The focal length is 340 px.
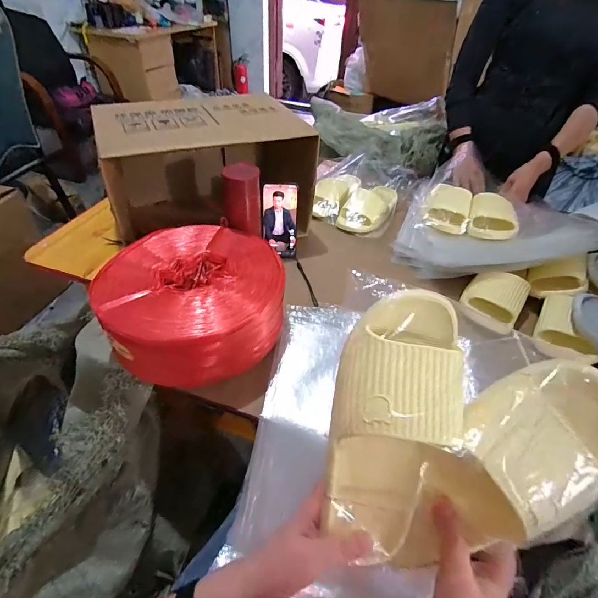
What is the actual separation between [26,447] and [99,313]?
21.97 inches

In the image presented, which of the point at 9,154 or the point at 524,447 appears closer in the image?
the point at 524,447

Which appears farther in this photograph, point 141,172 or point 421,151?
point 421,151

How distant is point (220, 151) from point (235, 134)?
0.276 meters

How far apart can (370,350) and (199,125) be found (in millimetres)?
603

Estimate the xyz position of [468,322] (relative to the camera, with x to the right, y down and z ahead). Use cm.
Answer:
(32.2, 4.5, 64.3)

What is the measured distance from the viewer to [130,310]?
48.5 cm

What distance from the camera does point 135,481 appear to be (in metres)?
0.551

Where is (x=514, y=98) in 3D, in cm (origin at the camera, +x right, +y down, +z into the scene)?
(64.6, -60.0, 101.5)

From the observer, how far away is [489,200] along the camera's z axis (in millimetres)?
830

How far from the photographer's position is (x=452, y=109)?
1.105 metres

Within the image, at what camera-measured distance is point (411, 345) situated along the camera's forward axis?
28.6 centimetres

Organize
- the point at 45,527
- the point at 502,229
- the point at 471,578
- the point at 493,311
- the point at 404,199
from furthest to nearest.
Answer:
the point at 404,199 > the point at 502,229 > the point at 493,311 > the point at 45,527 > the point at 471,578

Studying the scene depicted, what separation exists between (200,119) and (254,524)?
2.382 ft

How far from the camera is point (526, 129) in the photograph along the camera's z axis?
3.323 ft

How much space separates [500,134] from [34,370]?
56.69 inches

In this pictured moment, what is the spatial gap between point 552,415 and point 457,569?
158mm

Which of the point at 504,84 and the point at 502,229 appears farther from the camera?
the point at 504,84

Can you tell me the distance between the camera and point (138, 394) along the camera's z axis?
1.753 feet

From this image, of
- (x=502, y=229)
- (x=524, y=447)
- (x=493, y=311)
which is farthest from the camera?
(x=502, y=229)

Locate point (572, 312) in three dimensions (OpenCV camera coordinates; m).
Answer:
(0.506, 0.025, 0.626)

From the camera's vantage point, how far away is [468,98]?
1.077 meters

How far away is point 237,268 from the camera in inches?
22.11
